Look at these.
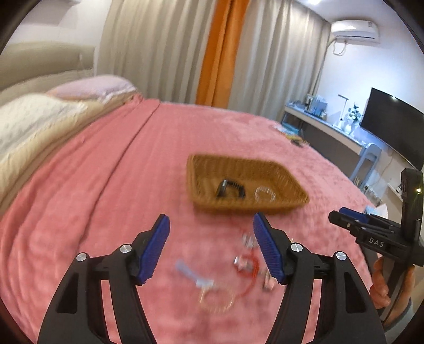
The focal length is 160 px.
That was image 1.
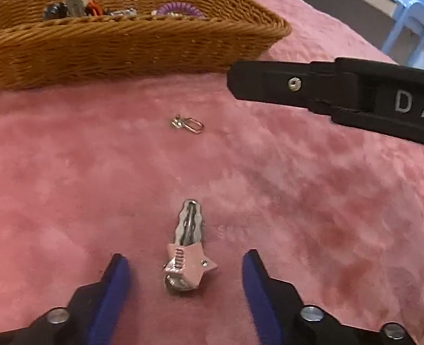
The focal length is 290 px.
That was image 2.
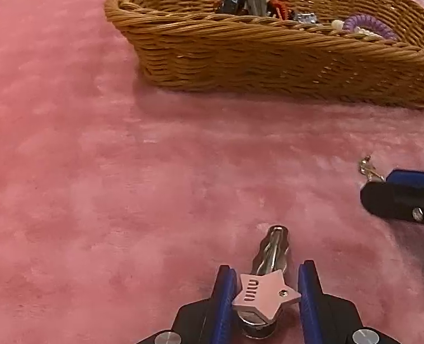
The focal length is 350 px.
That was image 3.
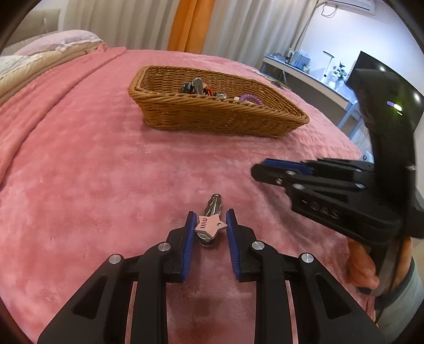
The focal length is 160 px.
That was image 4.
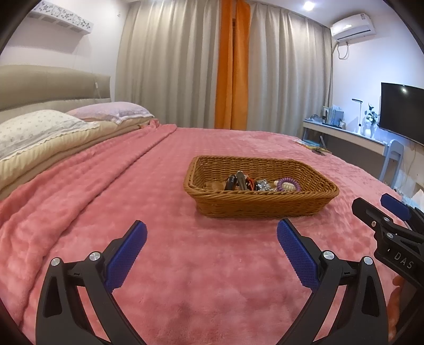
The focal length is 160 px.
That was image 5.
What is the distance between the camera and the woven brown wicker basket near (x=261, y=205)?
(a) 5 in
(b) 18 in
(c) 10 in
c

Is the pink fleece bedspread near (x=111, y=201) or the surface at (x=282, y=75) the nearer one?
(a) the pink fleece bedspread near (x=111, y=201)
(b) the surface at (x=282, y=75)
a

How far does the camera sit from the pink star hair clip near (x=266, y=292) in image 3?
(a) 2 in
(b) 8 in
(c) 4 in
c

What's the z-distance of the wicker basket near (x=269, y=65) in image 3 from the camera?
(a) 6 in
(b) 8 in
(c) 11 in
b

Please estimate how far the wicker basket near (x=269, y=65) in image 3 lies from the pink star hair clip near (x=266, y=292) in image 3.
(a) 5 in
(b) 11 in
a

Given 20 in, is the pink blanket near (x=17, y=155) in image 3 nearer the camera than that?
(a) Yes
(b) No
a

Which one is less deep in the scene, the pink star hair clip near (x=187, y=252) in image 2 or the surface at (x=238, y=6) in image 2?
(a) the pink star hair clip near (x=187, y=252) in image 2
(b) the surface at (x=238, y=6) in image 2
a

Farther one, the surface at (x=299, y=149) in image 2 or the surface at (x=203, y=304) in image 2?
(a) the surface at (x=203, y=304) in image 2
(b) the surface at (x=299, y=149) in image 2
b

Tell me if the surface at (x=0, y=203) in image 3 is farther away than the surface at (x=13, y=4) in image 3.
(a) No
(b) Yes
a

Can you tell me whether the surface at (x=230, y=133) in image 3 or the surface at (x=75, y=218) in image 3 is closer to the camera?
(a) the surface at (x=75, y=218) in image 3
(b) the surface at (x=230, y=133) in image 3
a

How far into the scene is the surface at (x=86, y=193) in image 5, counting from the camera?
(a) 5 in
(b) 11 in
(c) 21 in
b

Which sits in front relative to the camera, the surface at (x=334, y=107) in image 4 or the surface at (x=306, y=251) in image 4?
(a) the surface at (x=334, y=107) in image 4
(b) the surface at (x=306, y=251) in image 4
b

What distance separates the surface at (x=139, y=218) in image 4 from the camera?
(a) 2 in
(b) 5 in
b

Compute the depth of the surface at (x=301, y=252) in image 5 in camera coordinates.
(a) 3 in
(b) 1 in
a

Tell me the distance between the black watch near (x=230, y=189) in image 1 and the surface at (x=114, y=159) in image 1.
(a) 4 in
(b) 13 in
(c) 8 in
b

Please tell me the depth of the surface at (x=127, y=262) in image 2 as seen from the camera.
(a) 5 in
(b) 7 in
a

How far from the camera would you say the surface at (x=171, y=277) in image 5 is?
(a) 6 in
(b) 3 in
a

